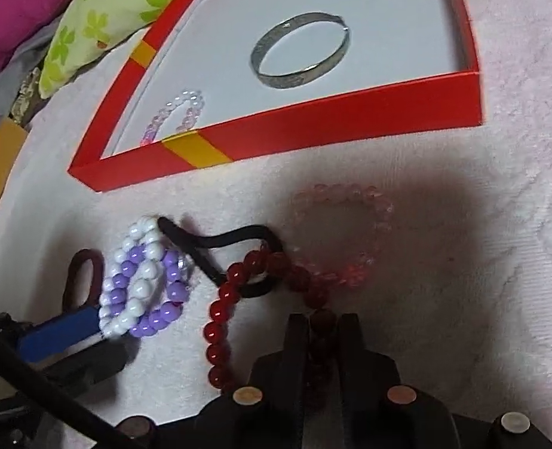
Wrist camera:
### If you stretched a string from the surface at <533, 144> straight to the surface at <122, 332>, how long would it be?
8.0in

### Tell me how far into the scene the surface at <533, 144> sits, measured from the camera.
4.6in

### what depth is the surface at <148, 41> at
12.1in

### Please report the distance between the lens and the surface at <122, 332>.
6.5in

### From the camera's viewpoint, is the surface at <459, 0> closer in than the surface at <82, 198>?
yep

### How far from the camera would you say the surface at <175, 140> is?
7.0in

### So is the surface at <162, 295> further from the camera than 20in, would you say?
nope

